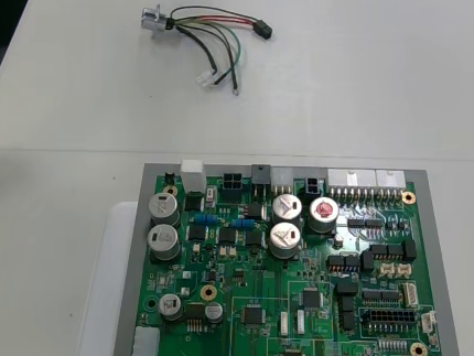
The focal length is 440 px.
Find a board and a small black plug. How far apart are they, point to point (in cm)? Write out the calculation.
Board: at (363, 306), depth ≈ 25.0 cm
Small black plug: at (264, 30), depth ≈ 56.1 cm
Difference across the image ≈ 31.3 cm
Depth difference = 56.1 - 25.0 = 31.1 cm
Straight-line distance = sqrt(difference across the image^2 + depth difference^2) = sqrt(31.3^2 + 31.1^2) = 44.1 cm
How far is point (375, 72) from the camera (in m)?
0.534
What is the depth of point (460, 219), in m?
0.432
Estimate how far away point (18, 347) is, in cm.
38.1
